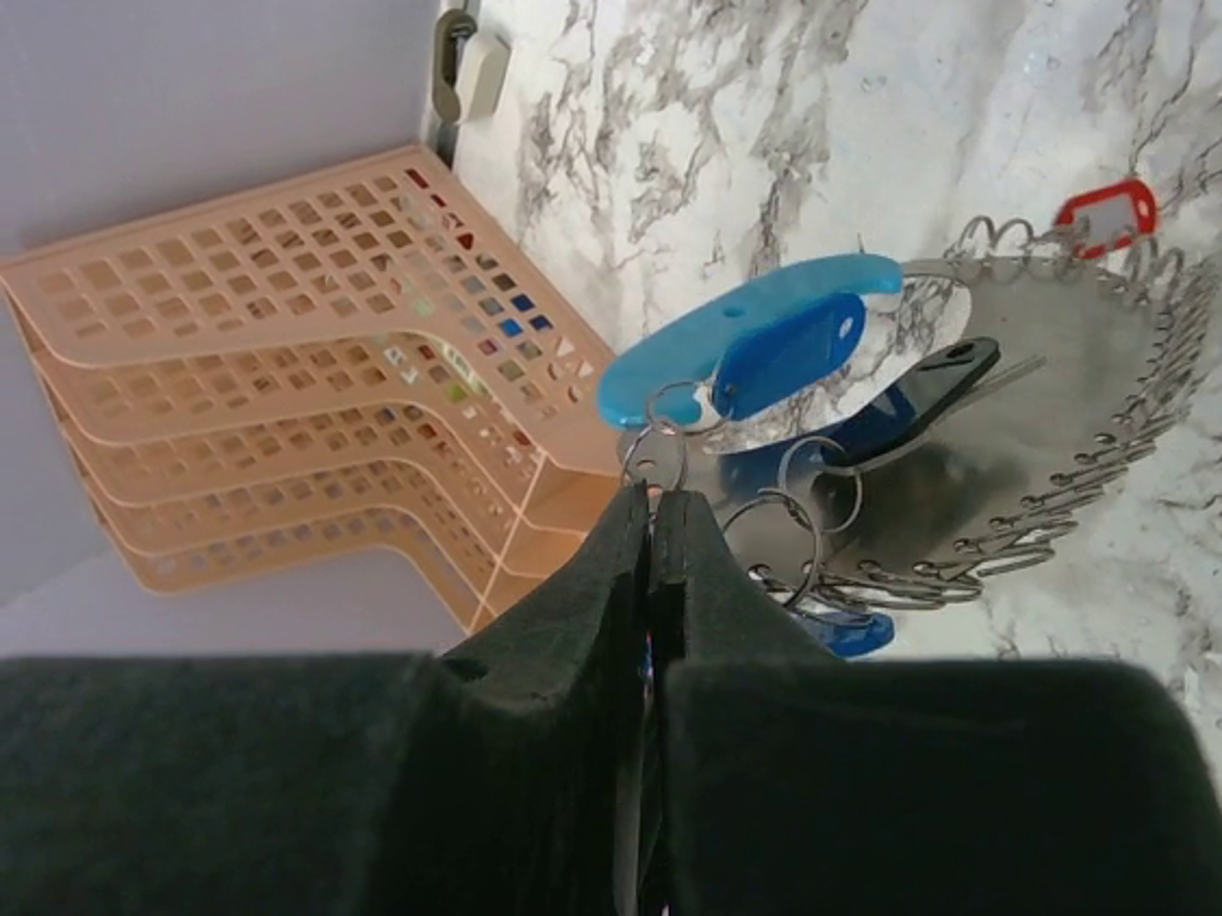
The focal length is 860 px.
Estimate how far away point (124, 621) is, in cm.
70.1
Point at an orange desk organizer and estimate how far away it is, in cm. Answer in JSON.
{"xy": [315, 365], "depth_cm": 58.5}
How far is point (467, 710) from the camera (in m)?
0.037
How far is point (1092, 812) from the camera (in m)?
0.031
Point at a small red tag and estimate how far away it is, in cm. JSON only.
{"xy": [1121, 211], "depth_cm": 31.8}
